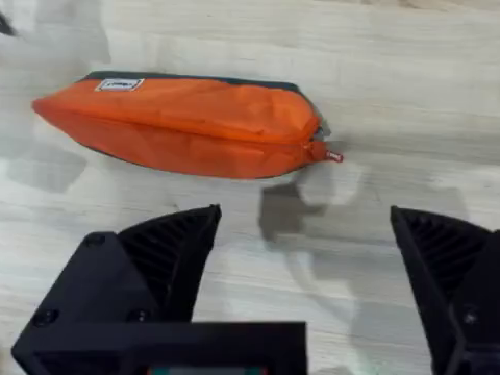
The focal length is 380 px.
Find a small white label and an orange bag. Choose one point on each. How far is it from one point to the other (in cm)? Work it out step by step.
Small white label: pixel (113, 83), depth ≈ 33.1 cm
Orange bag: pixel (230, 128), depth ≈ 29.7 cm
Offset across the image ≈ 11.7 cm
Depth offset = 33.1 - 29.7 = 3.4 cm
Total distance = √(offset across the image² + depth offset²) = √(11.7² + 3.4²) = 12.2 cm
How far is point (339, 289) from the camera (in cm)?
37.4
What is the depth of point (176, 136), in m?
0.30
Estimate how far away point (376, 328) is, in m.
0.37
